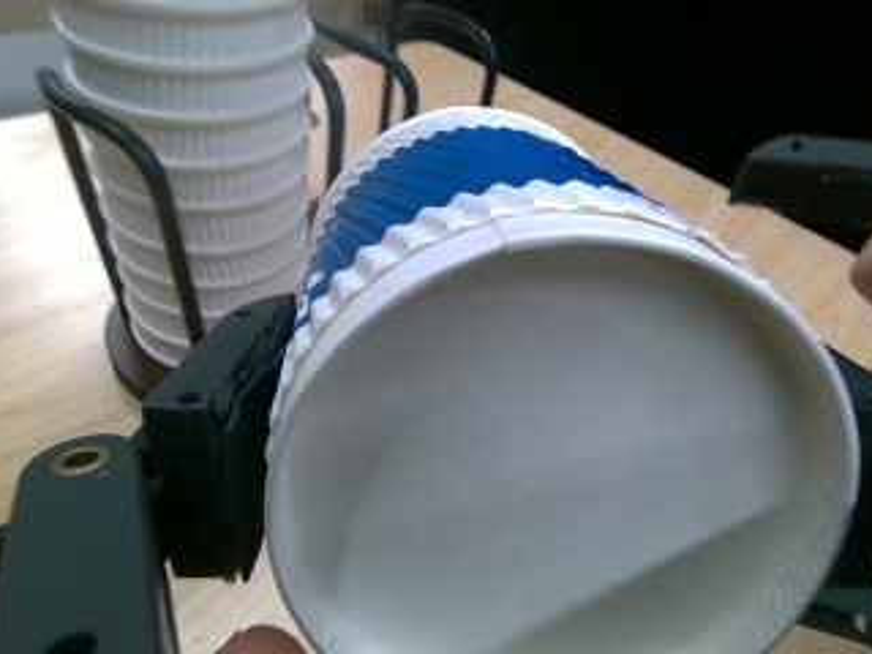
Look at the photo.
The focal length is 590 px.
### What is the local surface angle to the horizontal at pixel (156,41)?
87°.

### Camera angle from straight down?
47°.

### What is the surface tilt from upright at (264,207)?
4°.

